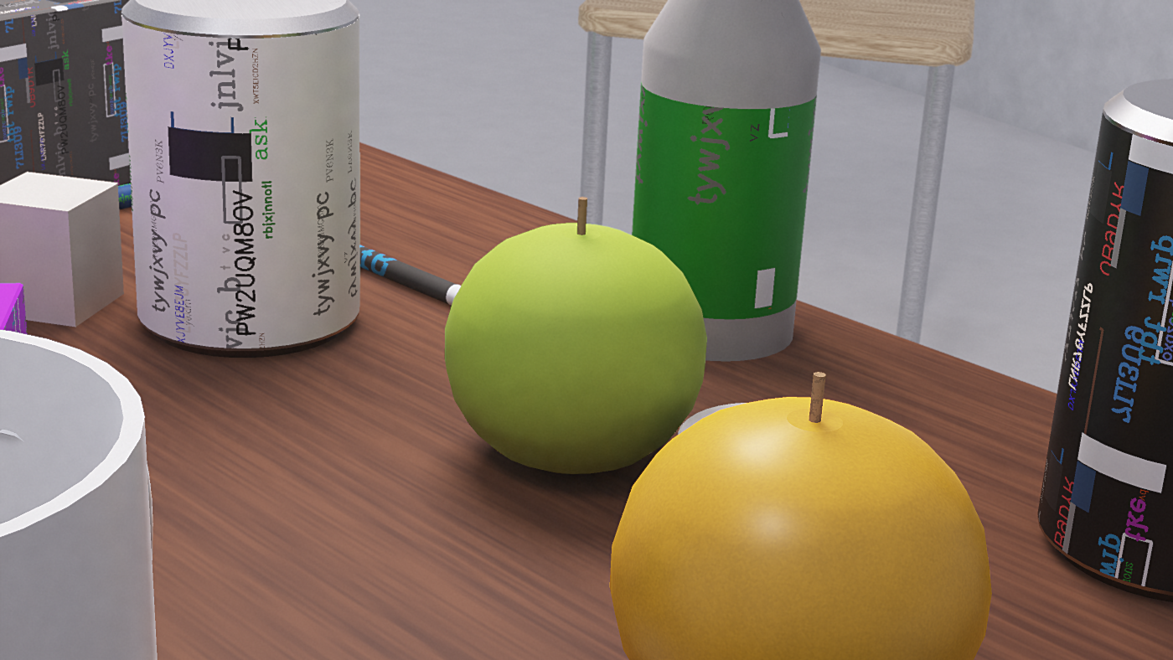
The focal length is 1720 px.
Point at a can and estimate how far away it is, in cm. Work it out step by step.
Pixel: (244, 172)
Endpoints: (130, 179), (358, 178)
Span in pixels = √((358 - 130)² + (179 - 178)²) = 228 px
Actual span ≈ 7.2 cm
Distance = focal length · actual span / span in pixels = 1720 · 7.2 / 228 = 54.3 cm
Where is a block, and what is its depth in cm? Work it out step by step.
Pixel: (61, 245)
Endpoints: (62, 177), (62, 324)
Span in pixels = 324 - 177 = 147 px
Actual span ≈ 5.1 cm
Distance = focal length · actual span / span in pixels = 1720 · 5.1 / 147 = 59.7 cm
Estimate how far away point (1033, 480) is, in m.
0.498
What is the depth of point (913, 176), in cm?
300.8
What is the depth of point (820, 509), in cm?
32.9
